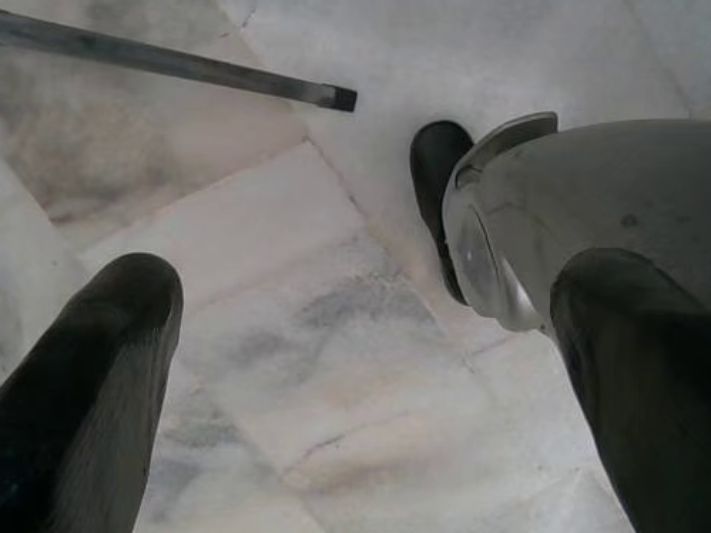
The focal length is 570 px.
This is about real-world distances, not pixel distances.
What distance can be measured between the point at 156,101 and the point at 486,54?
0.325 m

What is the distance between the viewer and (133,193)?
1.931 feet

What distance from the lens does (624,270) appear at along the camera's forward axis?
0.091 meters

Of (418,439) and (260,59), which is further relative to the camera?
(418,439)

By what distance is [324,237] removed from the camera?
592mm

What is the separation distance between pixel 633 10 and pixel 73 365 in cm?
59.2

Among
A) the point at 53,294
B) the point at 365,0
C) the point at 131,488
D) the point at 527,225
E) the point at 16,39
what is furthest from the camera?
the point at 53,294

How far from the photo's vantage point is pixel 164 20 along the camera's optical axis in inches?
21.49

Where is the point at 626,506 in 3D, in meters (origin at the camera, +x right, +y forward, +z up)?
(0.039, 0.085, -0.035)

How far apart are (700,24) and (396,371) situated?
433 millimetres

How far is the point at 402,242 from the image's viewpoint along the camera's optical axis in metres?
0.589

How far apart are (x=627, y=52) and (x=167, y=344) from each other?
563 mm

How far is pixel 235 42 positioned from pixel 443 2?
7.87 inches

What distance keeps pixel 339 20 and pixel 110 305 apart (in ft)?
1.708

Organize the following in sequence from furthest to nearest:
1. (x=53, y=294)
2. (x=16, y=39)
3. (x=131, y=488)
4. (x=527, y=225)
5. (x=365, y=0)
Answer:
(x=53, y=294), (x=365, y=0), (x=16, y=39), (x=527, y=225), (x=131, y=488)

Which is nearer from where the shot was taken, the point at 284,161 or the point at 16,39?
the point at 16,39

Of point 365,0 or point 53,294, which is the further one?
point 53,294

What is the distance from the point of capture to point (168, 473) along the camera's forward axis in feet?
2.205

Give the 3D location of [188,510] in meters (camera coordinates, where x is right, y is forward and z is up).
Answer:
(-0.201, 0.683, -0.296)

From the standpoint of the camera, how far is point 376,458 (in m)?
0.649

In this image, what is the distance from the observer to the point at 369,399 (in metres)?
0.633

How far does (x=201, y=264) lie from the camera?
0.605 metres

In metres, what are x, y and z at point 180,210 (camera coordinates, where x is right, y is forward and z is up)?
(-0.183, 0.591, 0.058)
